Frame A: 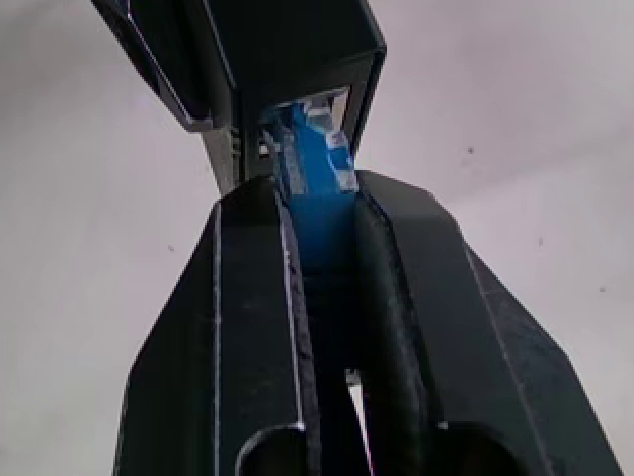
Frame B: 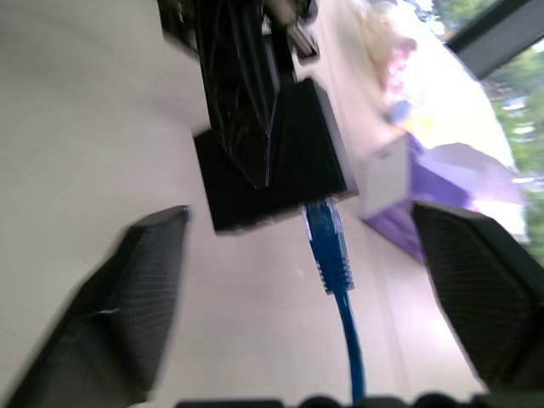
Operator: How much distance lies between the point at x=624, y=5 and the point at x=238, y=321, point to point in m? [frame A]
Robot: 0.199
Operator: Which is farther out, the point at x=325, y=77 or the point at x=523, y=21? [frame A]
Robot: point at x=523, y=21
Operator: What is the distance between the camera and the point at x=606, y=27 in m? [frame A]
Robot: 0.226
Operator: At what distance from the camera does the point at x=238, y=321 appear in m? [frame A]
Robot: 0.067
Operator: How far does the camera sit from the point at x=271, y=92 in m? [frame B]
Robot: 0.117
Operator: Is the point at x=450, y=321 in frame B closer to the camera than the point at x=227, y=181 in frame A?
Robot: yes
